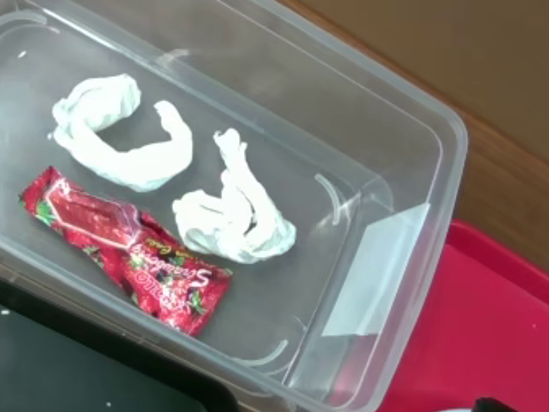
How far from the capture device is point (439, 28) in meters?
0.410

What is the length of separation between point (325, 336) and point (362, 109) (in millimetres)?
141

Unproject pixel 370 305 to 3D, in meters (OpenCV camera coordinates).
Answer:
(0.051, 0.054, 0.289)

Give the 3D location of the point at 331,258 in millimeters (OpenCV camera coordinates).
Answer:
(38, 36, 371)

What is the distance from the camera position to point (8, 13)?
0.351 metres

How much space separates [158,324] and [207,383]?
67 millimetres

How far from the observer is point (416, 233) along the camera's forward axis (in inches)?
11.54

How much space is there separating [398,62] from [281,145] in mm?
136

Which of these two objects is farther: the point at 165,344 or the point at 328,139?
the point at 328,139

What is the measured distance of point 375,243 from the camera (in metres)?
0.333

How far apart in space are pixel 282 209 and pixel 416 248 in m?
0.110

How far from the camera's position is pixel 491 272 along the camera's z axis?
414 mm

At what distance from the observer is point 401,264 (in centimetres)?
28.7

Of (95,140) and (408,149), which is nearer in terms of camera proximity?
(95,140)

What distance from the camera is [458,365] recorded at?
0.378 metres

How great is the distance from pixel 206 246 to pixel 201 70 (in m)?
0.128

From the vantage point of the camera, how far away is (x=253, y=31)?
31.9 cm

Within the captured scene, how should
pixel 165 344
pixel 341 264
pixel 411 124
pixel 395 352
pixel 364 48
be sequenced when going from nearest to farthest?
1. pixel 395 352
2. pixel 165 344
3. pixel 411 124
4. pixel 341 264
5. pixel 364 48

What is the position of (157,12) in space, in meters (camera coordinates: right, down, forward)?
(-0.075, -0.123, 0.338)

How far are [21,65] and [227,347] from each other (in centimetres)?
23.0

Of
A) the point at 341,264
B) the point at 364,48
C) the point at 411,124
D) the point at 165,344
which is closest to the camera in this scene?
the point at 165,344

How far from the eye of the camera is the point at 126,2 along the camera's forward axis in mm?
340
